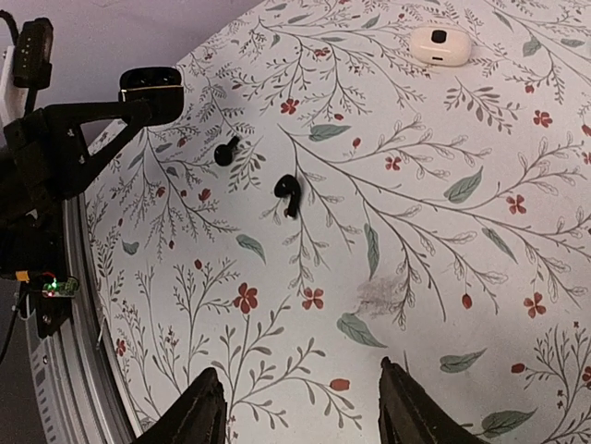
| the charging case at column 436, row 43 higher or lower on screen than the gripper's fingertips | higher |
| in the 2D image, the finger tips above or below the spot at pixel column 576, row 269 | below |
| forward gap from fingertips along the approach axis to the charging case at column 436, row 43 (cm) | 18.5 |
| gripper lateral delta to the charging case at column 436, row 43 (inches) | right 4.4 |
